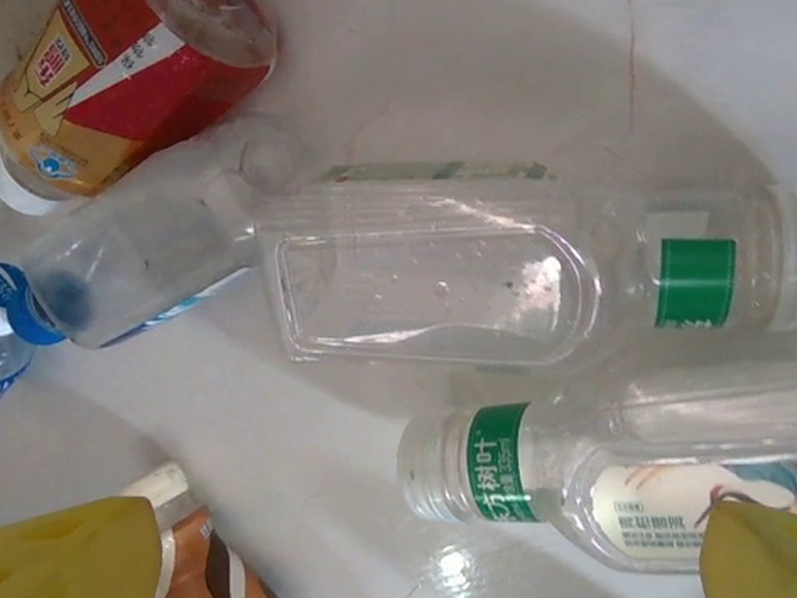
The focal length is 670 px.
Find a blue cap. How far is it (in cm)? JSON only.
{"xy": [29, 321], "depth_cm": 28.9}
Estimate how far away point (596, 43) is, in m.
0.207
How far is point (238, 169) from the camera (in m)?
0.217
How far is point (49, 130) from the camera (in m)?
0.229
